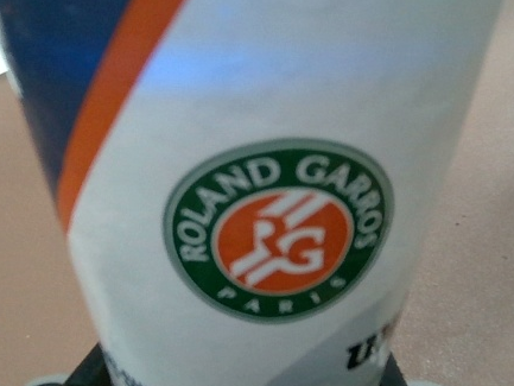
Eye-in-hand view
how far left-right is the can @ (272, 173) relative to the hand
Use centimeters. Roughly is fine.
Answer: The lateral move that lines the hand up with the can @ (272, 173) is 1 centimeter to the right.
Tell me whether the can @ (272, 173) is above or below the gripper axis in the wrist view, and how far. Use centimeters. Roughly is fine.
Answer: From the hand camera's perspective, the can @ (272, 173) is offset from the gripper centerline by 7 centimeters up.
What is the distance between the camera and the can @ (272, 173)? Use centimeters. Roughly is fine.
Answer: The distance from the camera to the can @ (272, 173) is 6 centimeters.
